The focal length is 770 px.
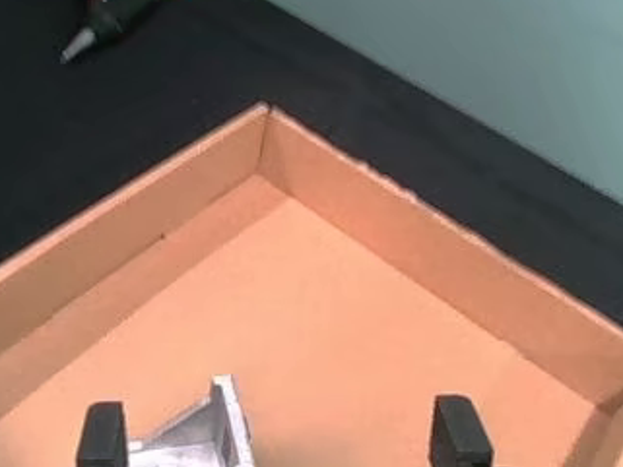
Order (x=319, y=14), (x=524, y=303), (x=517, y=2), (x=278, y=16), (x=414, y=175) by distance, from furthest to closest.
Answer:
(x=319, y=14) → (x=517, y=2) → (x=278, y=16) → (x=414, y=175) → (x=524, y=303)

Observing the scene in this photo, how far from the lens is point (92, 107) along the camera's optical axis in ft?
1.28

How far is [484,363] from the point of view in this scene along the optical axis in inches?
12.98

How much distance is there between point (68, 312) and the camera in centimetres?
30.1

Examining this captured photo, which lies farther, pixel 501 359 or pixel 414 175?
pixel 414 175

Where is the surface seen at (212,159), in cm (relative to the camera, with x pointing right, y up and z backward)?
(-4.4, 3.3, -33.7)

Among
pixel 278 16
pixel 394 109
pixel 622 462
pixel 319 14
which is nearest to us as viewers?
pixel 622 462

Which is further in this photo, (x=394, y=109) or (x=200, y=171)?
(x=394, y=109)

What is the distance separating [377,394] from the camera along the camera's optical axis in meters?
0.31

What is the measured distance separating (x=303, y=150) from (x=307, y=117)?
71mm

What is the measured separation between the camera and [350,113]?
42.9 cm

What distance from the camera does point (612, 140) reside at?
2.304 feet

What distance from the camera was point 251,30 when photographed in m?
0.47

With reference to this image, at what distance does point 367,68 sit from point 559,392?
0.722 feet

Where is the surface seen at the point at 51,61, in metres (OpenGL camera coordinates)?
(-0.146, 0.097, -0.409)

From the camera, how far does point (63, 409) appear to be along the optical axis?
27.3 centimetres

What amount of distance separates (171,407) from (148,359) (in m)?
0.02

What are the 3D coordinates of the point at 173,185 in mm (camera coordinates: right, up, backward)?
(-59, 21, -322)

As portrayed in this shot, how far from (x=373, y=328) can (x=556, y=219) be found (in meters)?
0.13

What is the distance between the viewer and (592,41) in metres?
0.67

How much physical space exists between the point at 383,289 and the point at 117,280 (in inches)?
4.54

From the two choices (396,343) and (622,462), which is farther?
(396,343)

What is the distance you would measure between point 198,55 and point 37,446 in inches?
9.98
